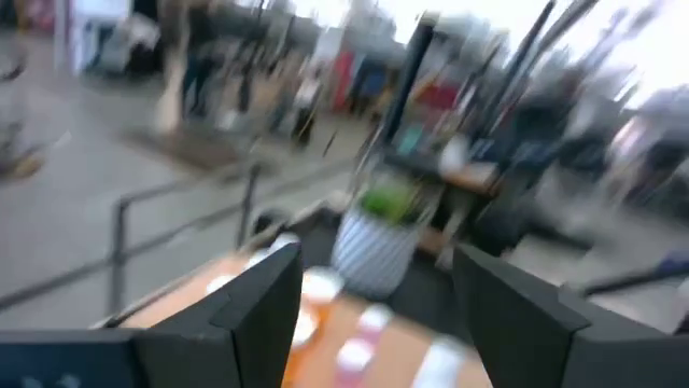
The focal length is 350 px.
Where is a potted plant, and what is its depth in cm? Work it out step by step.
Pixel: (377, 241)
Opposite edges: (358, 291), (395, 188)
Size in pixels = sqrt((395 - 358)**2 + (291 - 188)**2) = 109 px
Real size ~ 18.3 cm
Distance from the camera = focal length * real size / size in pixels = 350 * 18.3 / 109 = 58.8 cm
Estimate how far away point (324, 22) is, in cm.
350.0
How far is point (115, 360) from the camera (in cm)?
3.5
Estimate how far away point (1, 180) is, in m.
2.018
